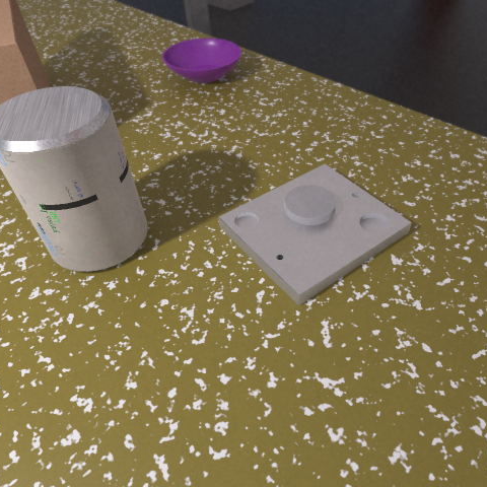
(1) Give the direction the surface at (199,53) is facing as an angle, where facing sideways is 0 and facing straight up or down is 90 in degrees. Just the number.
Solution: 47
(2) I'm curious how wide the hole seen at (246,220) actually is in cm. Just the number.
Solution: 2
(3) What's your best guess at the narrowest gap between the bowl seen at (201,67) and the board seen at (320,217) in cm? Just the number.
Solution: 19
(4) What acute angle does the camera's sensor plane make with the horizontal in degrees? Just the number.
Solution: 44
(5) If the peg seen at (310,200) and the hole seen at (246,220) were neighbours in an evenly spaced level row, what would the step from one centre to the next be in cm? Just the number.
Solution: 5
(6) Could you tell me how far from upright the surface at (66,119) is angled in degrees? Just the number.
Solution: 90
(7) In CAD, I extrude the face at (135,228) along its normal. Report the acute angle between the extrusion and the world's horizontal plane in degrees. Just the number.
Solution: 0
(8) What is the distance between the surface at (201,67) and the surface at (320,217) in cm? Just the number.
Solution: 32
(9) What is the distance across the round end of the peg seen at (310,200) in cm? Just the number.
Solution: 4
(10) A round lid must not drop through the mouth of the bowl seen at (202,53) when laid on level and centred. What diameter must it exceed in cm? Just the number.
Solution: 9
